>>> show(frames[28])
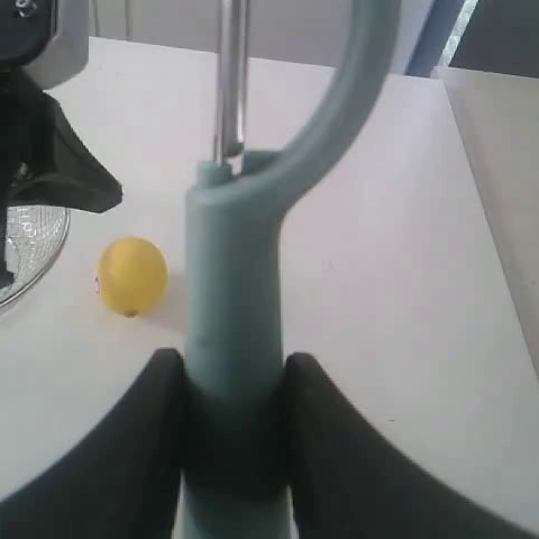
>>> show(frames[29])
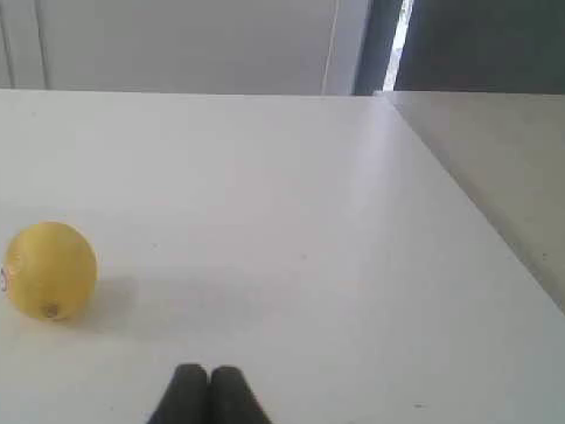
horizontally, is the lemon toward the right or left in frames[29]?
left
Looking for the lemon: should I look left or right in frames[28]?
left
